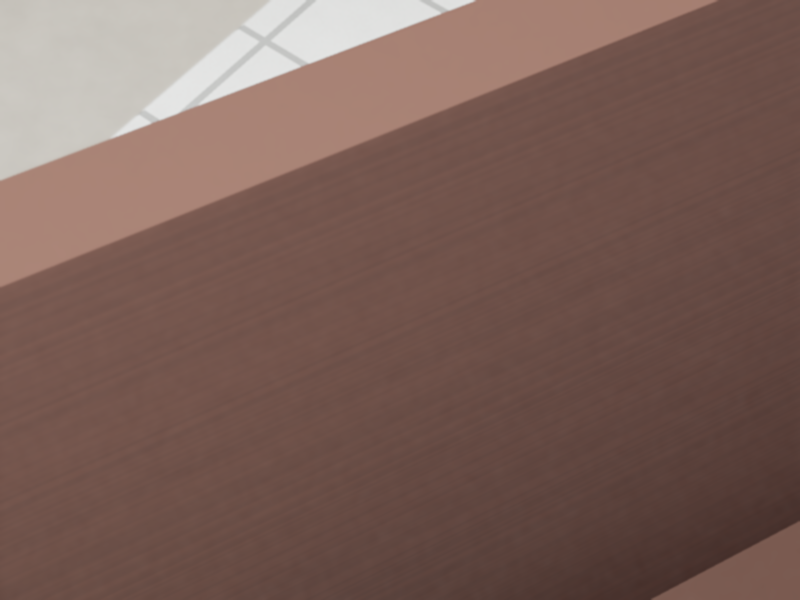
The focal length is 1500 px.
what is distance of point (114, 119) to the camera
I need it in cm. Format: JSON Answer: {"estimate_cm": 164.6}
How far is point (375, 50) from point (753, 346)? I need it in cm. Format: JSON Answer: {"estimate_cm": 12.5}
camera to point (460, 247) longer than camera to point (377, 565)? Format: JSON Answer: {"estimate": false}
Point (66, 146) vs point (338, 305): is the first one nearer the camera? Format: JSON Answer: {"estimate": false}
What's the z-distance of point (753, 346) from the camera? I need it in cm. Format: JSON Answer: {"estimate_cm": 27.5}
What is the direct line distance between point (460, 247) and point (114, 119)? I need it in cm. Format: JSON Answer: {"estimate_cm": 149.6}
